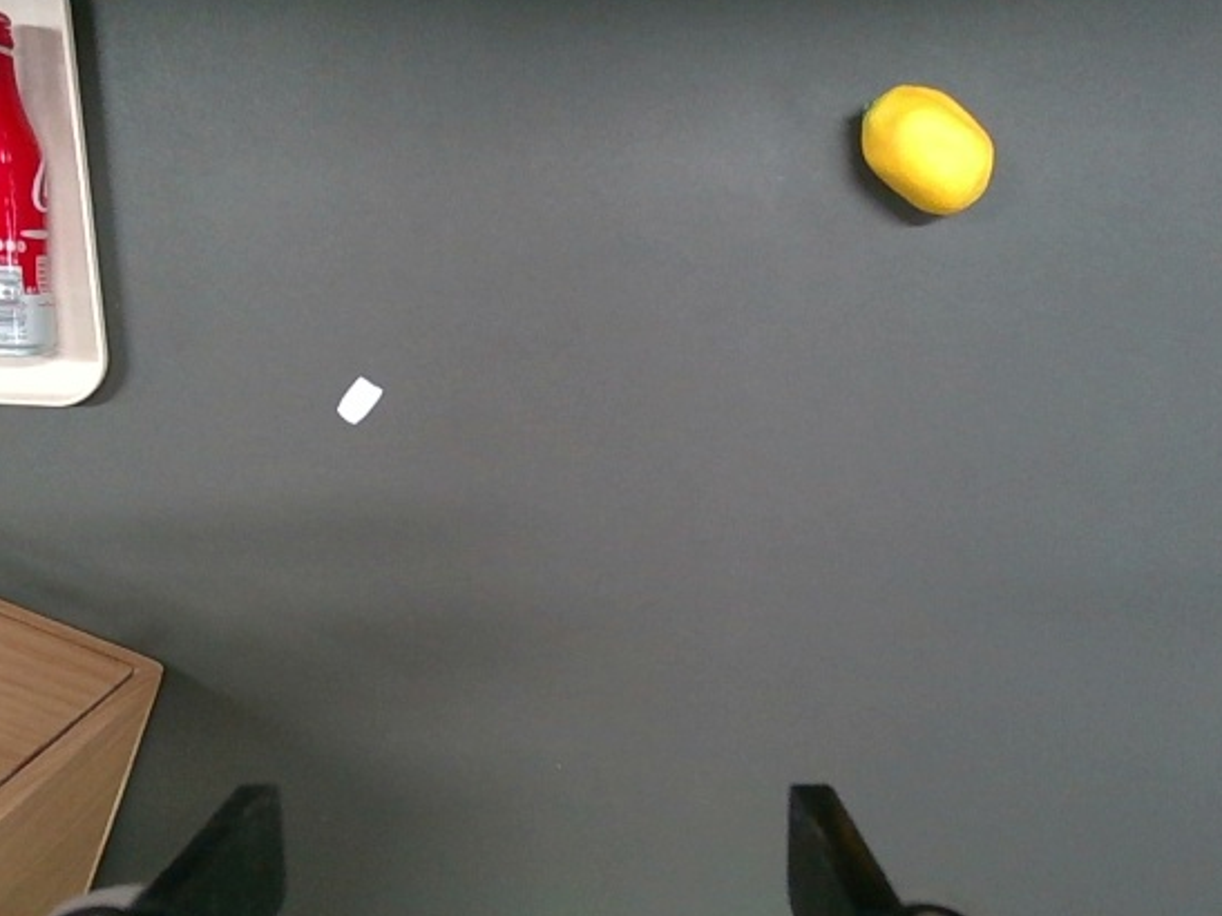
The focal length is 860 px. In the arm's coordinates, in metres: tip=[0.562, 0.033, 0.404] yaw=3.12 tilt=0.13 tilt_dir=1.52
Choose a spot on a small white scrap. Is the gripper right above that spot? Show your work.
Small white scrap: at (363, 394)
Spot straight below the gripper: (569, 425)
Error right in the picture ~ -0.131 m
Error up in the picture ~ 0.023 m
Picture right, in the arm's axes = (cos(yaw), sin(yaw)) = (cos(3.12), sin(3.12)) = (-1.000, 0.022)
Picture up, in the arm's axes = (-sin(yaw), cos(yaw)) = (-0.022, -1.000)
Move = error right * picture right + error up * picture up = -0.131 * (-1.000, 0.022) + 0.023 * (-0.022, -1.000) = (0.130, -0.026) m
Target = tip + move = (0.562, 0.033) + (0.130, -0.026) = (0.692, 0.007) m
Distance to move = sqrt(0.130**2 + (-0.026)**2) = 0.133 m
Lined up (within 0.02 m)? 0.133 >= 0.02, so no
